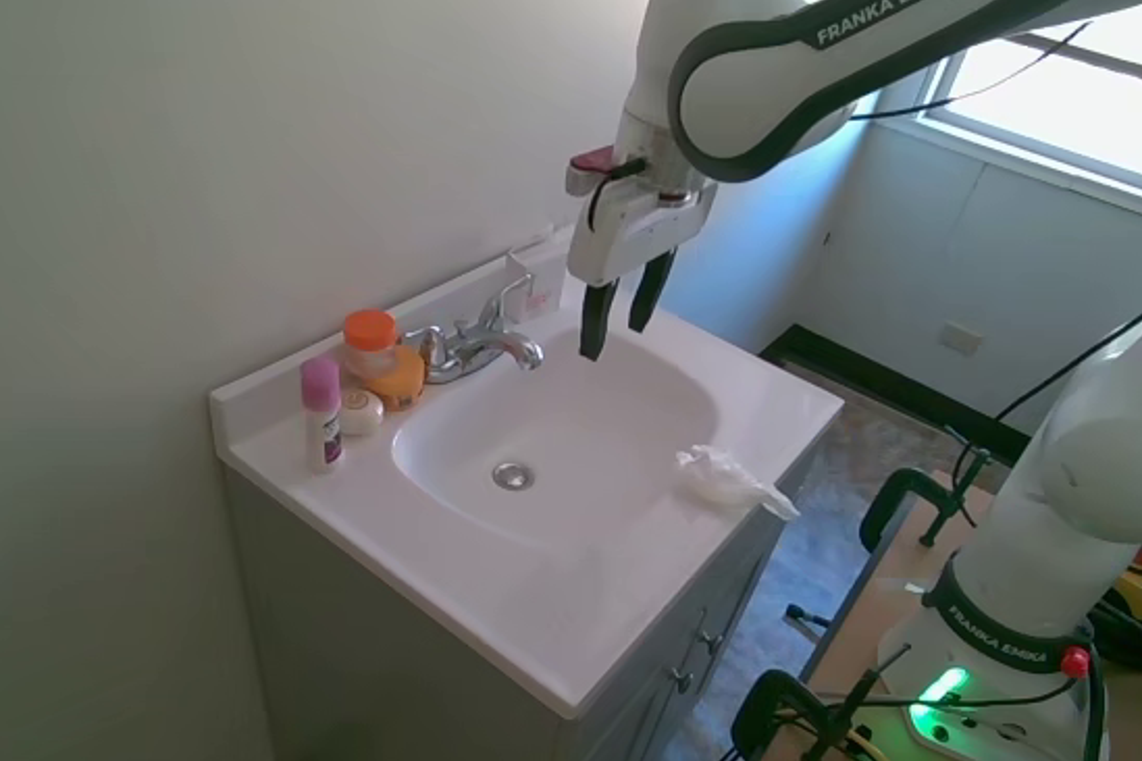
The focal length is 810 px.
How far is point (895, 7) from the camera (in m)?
0.475
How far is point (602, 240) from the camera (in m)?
0.666
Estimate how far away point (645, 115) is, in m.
0.655
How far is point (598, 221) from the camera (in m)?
0.663
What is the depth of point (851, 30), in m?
0.489
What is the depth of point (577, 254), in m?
0.684
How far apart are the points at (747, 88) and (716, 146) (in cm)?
4.0
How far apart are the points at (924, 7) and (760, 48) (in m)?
0.094
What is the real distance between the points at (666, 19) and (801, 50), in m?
0.149
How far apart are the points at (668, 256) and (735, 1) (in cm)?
24.5
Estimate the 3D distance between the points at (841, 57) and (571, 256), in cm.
25.9
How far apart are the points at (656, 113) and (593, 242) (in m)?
0.111
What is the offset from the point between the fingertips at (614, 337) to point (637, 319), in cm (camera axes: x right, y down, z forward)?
2.6, -2.3, 2.1
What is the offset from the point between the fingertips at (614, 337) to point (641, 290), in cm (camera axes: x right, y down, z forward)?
2.8, -4.9, 0.2
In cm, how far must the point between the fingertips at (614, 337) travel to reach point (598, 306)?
8.1
